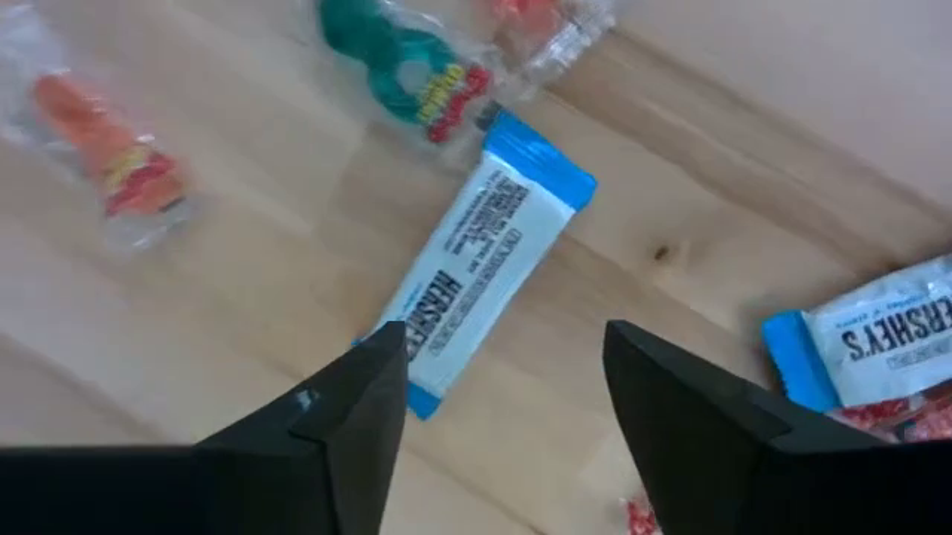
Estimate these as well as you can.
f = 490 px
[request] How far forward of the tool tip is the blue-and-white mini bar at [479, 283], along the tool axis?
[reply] 0.033 meters
